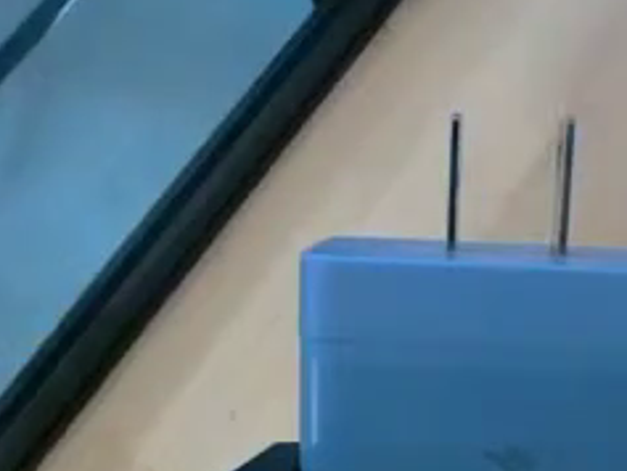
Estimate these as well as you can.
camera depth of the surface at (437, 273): 8.9 centimeters
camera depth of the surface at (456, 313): 8.9 centimeters
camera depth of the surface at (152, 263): 35.0 centimeters
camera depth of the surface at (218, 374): 33.1 centimeters
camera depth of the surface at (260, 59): 159.9 centimeters
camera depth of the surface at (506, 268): 8.8 centimeters
